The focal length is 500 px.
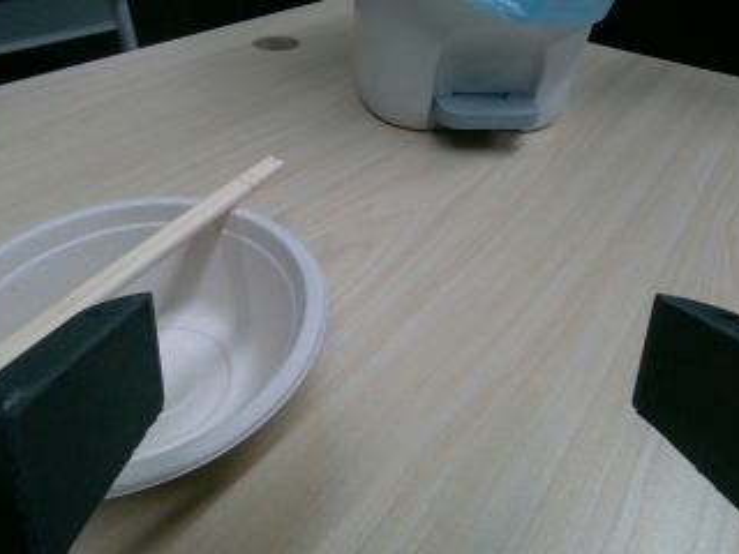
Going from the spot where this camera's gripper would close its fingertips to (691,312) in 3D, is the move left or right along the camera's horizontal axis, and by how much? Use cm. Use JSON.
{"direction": "right", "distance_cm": 4.4}

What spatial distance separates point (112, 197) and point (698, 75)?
54.2 centimetres

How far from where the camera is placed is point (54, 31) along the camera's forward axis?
1.504 meters

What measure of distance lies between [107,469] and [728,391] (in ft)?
0.299

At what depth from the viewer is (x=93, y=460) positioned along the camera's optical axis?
6.8 cm

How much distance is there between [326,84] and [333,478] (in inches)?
14.11

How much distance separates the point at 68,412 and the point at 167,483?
0.401 ft

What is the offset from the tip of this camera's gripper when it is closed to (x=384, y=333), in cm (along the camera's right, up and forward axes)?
(0.1, -1.8, 11.2)

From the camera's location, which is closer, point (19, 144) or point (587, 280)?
point (587, 280)

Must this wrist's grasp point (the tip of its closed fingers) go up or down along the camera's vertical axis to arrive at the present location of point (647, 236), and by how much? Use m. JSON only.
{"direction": "up", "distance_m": 0.031}

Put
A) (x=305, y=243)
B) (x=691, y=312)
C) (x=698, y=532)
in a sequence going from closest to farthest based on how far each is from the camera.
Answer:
(x=691, y=312) → (x=698, y=532) → (x=305, y=243)

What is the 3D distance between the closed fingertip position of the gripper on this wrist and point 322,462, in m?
0.090

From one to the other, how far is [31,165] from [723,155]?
1.580ft

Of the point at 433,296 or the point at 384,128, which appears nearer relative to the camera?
the point at 433,296

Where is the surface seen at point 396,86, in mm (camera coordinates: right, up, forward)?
(19, 135, 355)

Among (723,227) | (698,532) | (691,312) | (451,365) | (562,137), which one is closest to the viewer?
(691,312)

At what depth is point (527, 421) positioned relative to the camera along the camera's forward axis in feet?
0.641

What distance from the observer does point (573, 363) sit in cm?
21.8

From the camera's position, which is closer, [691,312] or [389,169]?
[691,312]

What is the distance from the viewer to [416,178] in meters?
0.327

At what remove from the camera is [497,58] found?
336mm

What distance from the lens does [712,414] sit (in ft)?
0.251

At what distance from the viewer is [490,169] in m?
0.341

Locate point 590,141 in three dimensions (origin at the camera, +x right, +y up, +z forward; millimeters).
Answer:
(165, 101, 380)

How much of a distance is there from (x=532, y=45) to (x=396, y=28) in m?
0.089

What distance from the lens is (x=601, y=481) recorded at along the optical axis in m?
0.179

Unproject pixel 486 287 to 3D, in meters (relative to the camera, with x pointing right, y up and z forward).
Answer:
(0.058, -0.005, 0.252)
